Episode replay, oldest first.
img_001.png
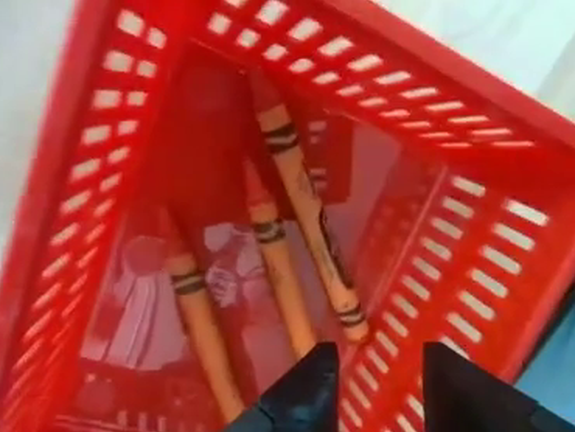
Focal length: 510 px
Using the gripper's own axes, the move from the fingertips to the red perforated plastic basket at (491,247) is 3.2 centimeters right, 1.6 centimeters up and 3.7 centimeters forward.
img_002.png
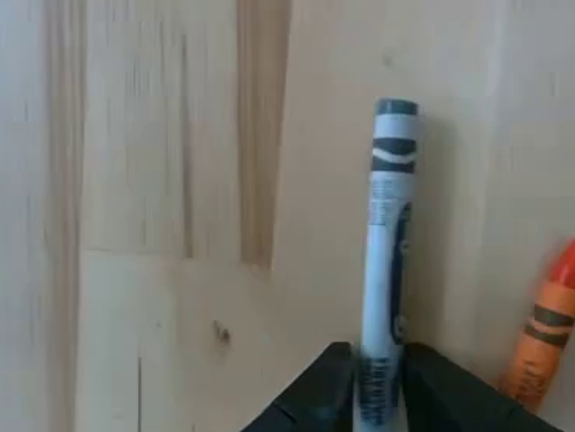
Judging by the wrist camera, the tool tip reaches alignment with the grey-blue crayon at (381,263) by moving up.
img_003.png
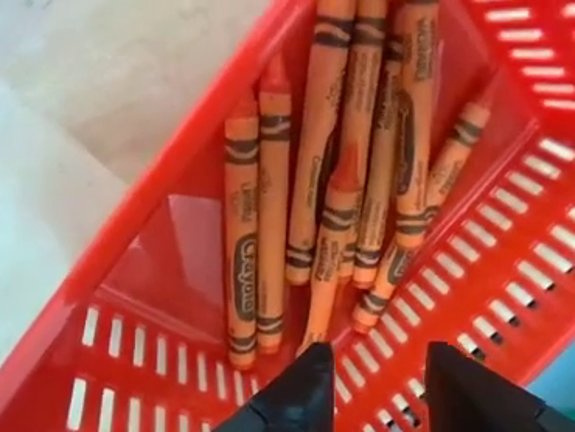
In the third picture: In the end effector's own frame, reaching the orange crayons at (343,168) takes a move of 0.9 centimeters left, 3.6 centimeters up and 5.0 centimeters forward.
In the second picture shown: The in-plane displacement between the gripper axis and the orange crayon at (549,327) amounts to 2.8 centimeters right and 1.7 centimeters up.
